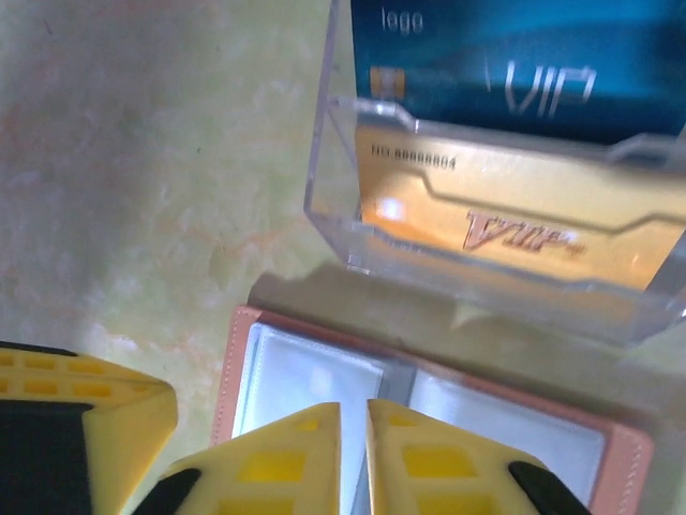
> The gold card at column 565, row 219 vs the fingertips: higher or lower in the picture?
higher
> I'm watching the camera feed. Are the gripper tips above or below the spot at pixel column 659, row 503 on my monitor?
above
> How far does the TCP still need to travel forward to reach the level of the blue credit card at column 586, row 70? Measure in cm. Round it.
4 centimetres
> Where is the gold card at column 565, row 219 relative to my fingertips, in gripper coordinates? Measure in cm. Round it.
right: 6 centimetres / up: 4 centimetres / forward: 4 centimetres
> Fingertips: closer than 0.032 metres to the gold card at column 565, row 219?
nope
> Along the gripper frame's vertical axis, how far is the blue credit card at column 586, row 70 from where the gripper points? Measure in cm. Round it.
up: 7 centimetres
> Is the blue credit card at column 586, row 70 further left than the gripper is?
nope
